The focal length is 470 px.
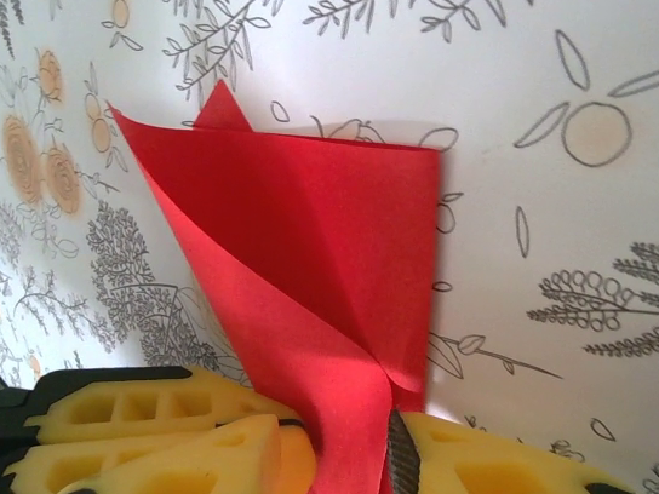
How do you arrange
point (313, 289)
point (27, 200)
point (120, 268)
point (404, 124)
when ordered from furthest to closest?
point (27, 200), point (120, 268), point (313, 289), point (404, 124)

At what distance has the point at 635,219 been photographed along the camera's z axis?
0.226ft

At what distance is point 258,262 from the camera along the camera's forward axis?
0.115 meters

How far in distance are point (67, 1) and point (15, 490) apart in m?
0.146

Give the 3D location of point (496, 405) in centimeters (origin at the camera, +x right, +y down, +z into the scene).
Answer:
(3.2, 3.1, 9.0)

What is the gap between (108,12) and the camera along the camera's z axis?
142mm

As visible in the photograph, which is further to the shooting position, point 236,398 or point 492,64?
point 236,398

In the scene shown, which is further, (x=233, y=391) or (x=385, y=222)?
(x=233, y=391)

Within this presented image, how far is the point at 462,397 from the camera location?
9.5 centimetres

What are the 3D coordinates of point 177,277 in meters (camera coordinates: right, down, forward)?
(-0.049, 0.010, 0.153)

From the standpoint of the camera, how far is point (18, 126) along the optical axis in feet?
0.681

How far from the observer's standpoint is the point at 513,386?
8.7 centimetres

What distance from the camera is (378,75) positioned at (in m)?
0.090

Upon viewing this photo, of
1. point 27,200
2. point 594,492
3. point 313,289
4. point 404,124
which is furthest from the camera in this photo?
point 27,200

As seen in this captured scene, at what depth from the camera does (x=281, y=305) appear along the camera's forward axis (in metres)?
0.114

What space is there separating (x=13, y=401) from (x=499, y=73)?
0.429 feet

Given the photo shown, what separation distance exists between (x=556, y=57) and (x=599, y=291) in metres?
0.037

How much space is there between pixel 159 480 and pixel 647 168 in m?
0.083

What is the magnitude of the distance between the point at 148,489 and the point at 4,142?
0.722 ft

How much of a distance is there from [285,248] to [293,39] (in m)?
0.046

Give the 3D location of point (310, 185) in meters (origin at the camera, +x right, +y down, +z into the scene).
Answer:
(-0.004, -0.013, 0.103)

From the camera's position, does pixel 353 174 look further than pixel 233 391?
No

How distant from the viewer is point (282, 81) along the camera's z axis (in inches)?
4.14
